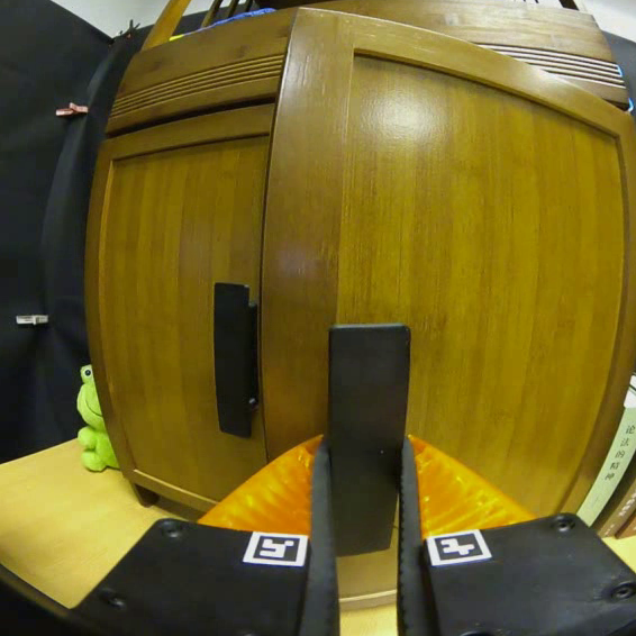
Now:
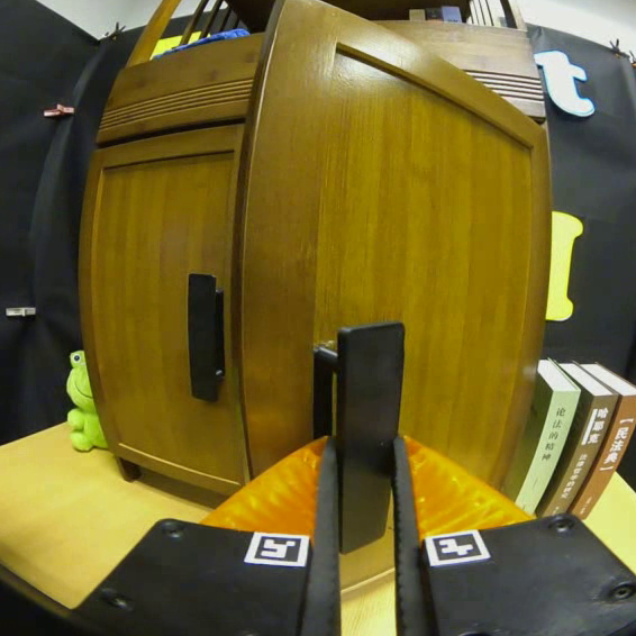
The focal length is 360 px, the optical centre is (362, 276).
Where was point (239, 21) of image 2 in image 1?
[263, 6]
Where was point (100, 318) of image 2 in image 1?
[109, 328]
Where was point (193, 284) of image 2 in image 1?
[221, 295]
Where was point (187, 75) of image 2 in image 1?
[209, 53]
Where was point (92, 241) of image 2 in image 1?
[100, 241]
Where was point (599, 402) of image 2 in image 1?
out of view
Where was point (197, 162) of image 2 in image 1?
[223, 148]
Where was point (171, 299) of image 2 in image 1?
[192, 310]
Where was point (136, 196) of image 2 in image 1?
[151, 189]
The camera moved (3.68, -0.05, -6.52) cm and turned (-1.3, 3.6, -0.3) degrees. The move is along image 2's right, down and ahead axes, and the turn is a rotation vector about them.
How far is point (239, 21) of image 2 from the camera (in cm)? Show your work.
Same point in image 1: (263, 6)
Lens distortion: too large to triangulate
Depth ~ 72.7 cm
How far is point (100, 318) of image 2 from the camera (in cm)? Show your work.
Same point in image 1: (109, 328)
Lens distortion: too large to triangulate
Depth ~ 38.0 cm
